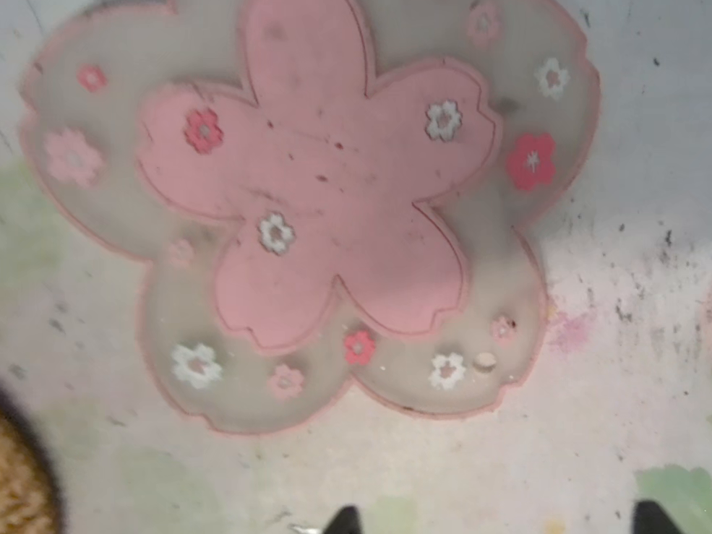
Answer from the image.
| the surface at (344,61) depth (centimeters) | 13.9 |
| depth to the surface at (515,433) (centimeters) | 14.9 |
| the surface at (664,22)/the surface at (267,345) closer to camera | surface at (664,22) |
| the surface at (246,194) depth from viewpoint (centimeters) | 15.4 |
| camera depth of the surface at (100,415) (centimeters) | 18.1 |
